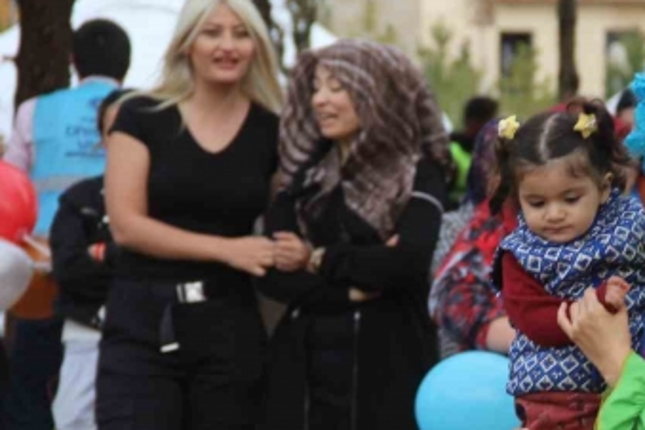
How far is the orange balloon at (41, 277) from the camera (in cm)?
1382.7
